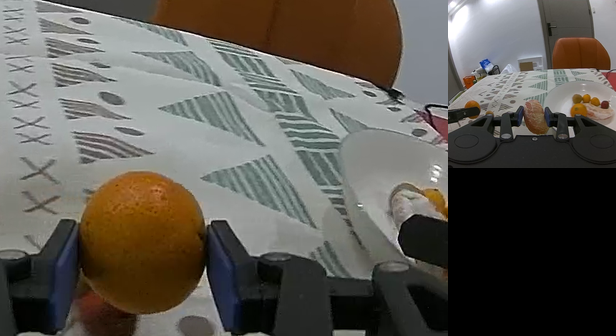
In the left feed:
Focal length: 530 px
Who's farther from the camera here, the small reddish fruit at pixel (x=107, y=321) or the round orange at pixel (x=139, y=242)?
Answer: small reddish fruit
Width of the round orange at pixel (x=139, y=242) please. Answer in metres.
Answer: 0.033
